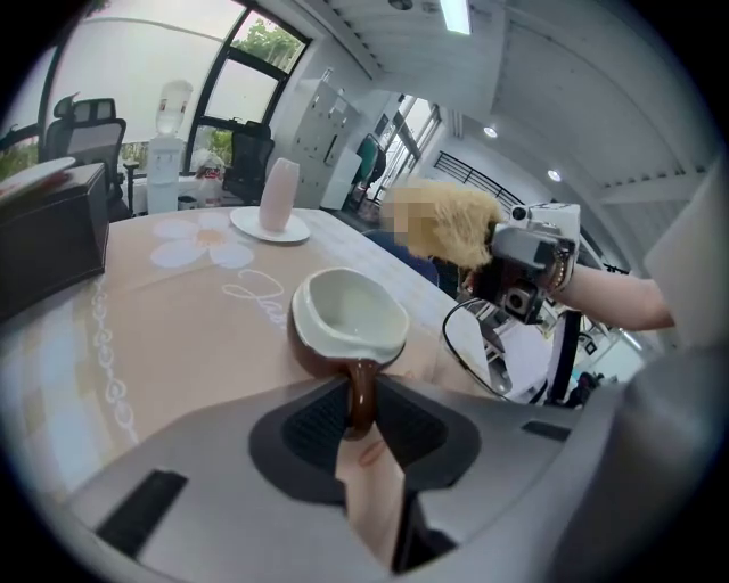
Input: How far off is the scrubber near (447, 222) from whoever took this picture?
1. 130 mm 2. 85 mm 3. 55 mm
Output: 2. 85 mm
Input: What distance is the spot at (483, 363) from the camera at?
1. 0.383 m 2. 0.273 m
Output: 2. 0.273 m
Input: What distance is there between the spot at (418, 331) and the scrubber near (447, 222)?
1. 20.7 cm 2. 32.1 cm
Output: 1. 20.7 cm
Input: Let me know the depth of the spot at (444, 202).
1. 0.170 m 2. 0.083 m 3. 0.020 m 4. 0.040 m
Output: 2. 0.083 m
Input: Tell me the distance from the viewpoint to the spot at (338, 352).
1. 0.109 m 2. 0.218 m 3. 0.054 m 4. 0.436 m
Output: 1. 0.109 m
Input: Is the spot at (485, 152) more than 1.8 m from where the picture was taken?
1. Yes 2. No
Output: 1. Yes
